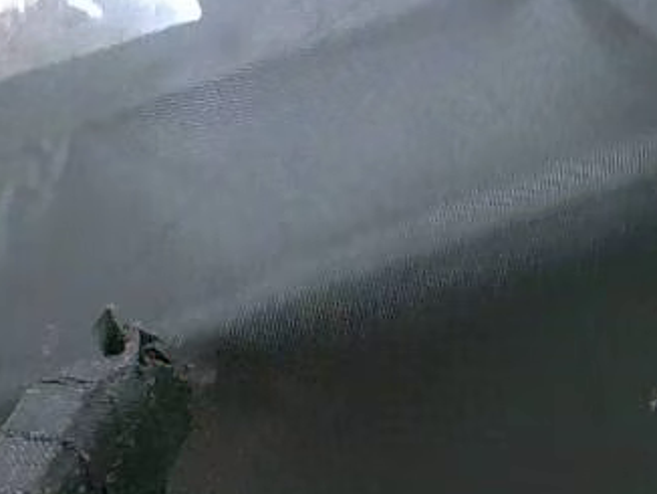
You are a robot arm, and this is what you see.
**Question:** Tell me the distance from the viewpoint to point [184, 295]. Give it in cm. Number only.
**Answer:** 20.6

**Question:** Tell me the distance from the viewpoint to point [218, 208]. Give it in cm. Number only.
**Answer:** 22.6

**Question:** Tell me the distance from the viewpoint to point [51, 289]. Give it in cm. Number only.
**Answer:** 22.1

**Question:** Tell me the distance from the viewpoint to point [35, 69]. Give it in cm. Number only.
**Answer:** 30.0

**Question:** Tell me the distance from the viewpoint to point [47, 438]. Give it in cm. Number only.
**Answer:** 7.6

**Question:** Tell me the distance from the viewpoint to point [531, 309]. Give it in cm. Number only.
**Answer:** 20.7

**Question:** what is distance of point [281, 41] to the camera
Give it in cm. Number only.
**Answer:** 27.8

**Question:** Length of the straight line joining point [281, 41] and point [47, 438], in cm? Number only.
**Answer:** 21.9

